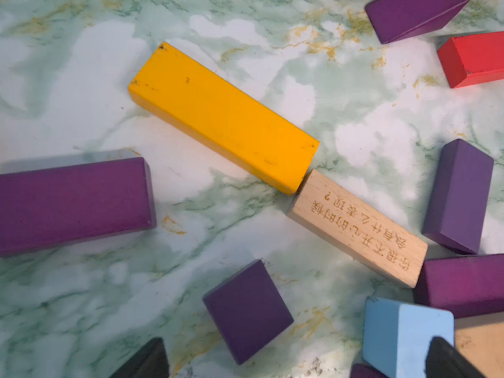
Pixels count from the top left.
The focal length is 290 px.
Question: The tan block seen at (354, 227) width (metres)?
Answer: about 0.027 metres

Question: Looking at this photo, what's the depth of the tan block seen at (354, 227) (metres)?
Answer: about 0.148 metres

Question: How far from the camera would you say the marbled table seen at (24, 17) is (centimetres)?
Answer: about 13.8 centimetres

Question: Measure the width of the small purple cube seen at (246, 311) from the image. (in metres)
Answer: about 0.030 metres

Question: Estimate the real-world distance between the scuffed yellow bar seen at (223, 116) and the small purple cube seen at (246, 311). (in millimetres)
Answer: about 86 millimetres

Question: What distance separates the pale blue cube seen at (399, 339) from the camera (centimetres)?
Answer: about 12.5 centimetres

